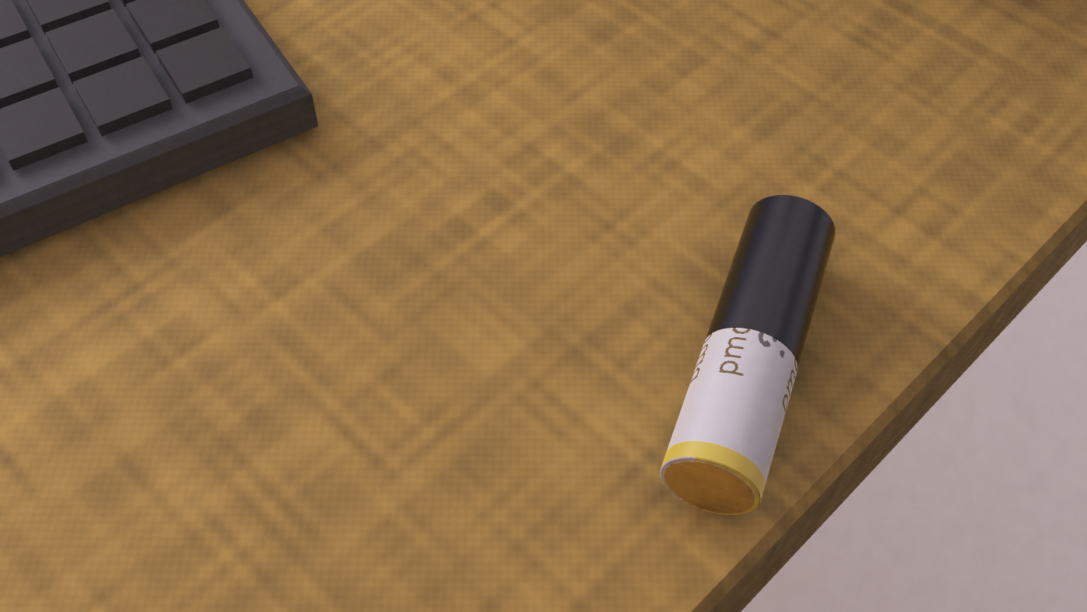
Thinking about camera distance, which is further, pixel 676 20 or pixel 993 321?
pixel 676 20

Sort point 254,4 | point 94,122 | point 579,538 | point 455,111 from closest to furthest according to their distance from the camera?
point 579,538 < point 94,122 < point 455,111 < point 254,4

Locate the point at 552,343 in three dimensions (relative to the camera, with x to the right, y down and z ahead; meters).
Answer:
(0.002, 0.008, 0.234)

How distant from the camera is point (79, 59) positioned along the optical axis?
25.8 centimetres

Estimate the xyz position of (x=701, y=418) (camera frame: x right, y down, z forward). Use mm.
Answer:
(28, 20, 204)

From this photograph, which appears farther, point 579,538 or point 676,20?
point 676,20

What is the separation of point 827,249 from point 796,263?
12 mm

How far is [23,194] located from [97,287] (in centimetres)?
2.4

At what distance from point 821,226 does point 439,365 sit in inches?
3.20

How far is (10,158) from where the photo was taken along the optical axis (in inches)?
9.44

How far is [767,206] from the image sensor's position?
235 millimetres

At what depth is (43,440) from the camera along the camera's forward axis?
22.0cm

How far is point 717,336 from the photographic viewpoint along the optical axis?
217mm

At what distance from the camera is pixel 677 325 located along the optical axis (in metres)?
0.237

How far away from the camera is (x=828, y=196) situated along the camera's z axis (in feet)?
0.848

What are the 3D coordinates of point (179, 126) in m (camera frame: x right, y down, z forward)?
(-0.078, -0.039, 0.250)

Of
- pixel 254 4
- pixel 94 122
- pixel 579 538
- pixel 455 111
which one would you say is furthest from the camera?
pixel 254 4

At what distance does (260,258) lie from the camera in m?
0.246

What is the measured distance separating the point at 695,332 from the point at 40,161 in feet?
0.464

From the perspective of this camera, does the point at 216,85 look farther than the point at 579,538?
Yes

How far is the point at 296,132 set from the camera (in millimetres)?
265

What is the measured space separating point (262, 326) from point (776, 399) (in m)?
0.104

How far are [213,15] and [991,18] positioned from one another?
192mm
